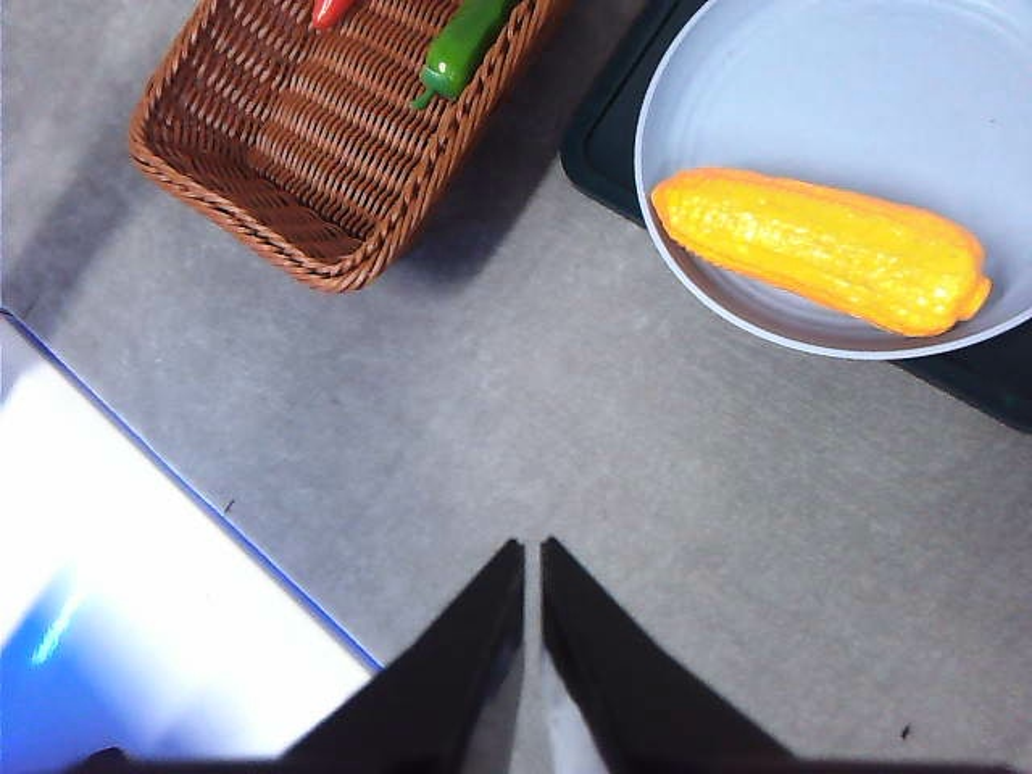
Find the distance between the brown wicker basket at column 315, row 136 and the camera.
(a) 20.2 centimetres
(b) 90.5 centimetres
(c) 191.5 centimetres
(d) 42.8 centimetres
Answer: (d)
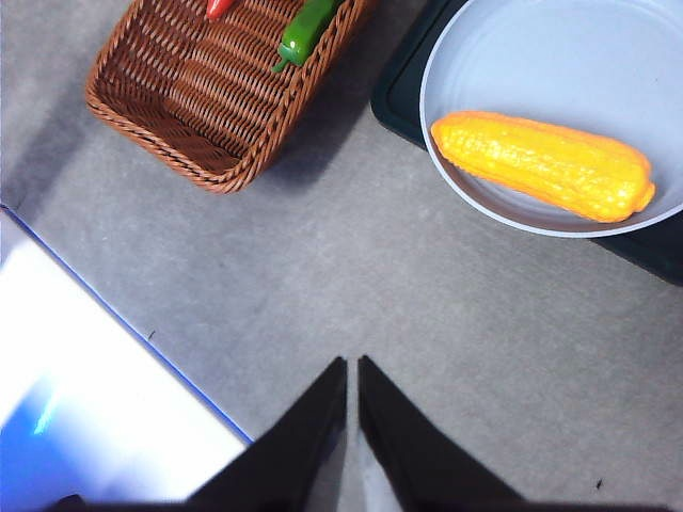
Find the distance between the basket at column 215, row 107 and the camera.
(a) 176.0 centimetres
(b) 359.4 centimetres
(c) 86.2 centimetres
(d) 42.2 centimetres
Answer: (d)
